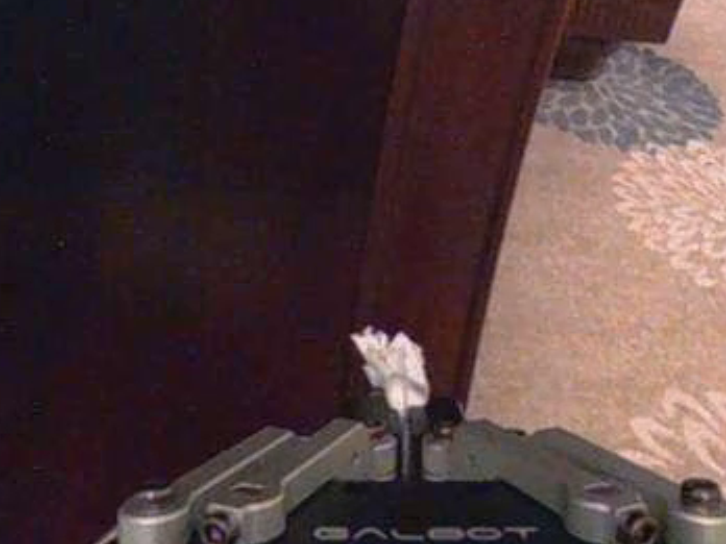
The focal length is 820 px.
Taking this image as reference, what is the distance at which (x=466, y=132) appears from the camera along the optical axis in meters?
0.358

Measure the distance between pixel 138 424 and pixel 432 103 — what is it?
23.8 cm

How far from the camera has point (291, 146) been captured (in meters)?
0.353

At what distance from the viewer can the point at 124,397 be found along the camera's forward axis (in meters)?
0.433

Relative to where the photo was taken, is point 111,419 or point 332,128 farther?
point 111,419

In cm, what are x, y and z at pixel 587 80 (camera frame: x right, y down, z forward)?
(33.9, -29.1, 122.2)

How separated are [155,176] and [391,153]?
10.4 centimetres

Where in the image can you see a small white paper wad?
(389,361)

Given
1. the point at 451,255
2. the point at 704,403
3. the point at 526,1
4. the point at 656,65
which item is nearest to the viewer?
the point at 526,1

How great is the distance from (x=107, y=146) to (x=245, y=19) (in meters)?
0.083

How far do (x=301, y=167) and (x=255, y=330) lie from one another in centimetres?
9.7

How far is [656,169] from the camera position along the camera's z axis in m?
1.065

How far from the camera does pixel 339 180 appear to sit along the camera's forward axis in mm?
366

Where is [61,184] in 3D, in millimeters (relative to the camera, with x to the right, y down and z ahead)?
(-131, -38, 352)

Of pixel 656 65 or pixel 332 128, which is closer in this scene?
pixel 332 128

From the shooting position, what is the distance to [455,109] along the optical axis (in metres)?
0.350

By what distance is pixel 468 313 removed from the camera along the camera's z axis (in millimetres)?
420

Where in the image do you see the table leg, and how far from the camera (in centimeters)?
(503,30), 32.7 centimeters

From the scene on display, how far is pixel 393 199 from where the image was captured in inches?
14.73
